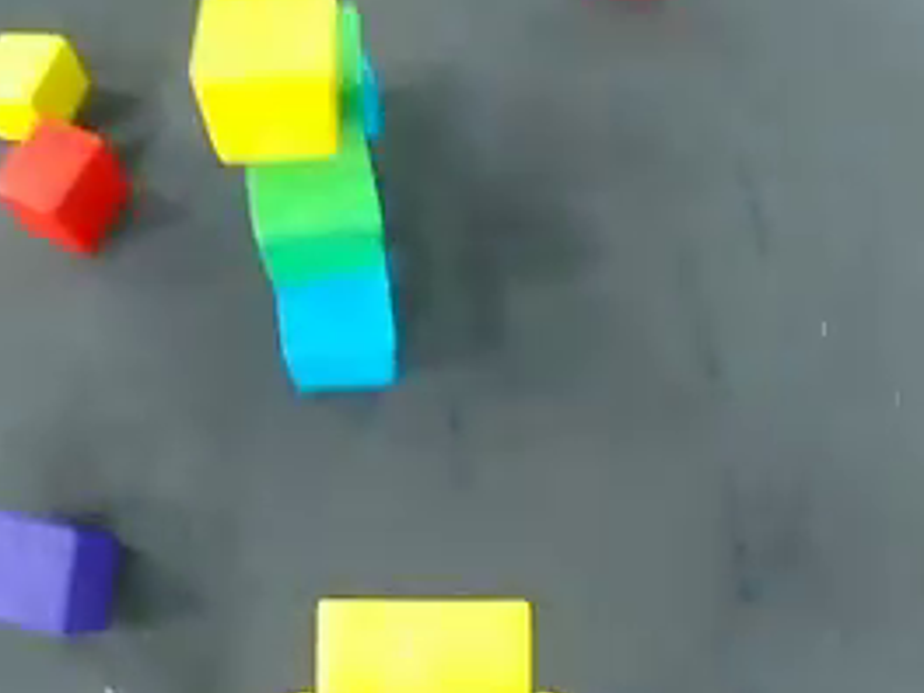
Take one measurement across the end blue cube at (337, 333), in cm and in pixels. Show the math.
Physical span ≈ 3.1 cm
Opposite edges: (280, 343), (394, 324)
Apparent span = sqrt((394 - 280)^2 + (343 - 324)^2) = 116 px
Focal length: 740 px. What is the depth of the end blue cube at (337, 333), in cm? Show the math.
Depth = focal length * physical span / apparent span = 740 * 3.1 / 116 = 19.8 cm
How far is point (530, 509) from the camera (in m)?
0.216
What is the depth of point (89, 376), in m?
0.215
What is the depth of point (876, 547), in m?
0.222
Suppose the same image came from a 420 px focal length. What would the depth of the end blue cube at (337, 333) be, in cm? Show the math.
Depth = focal length * physical span / apparent span = 420 * 3.1 / 116 = 11.2 cm
